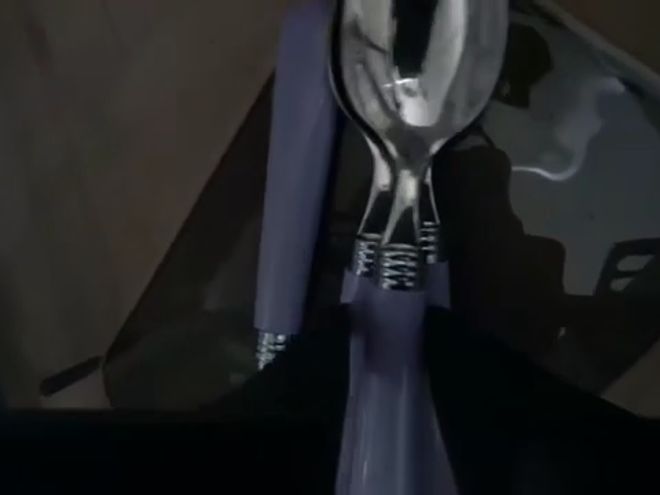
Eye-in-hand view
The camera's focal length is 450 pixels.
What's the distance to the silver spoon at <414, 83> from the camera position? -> 9.1 cm
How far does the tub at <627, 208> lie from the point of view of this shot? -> 10.2 cm
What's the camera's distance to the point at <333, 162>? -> 11.3 cm
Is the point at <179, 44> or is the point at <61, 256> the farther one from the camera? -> The point at <61, 256>
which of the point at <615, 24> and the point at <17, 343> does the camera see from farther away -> The point at <17, 343>
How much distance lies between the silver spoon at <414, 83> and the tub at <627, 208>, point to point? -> 6.0 cm
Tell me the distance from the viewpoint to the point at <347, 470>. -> 10.4 cm
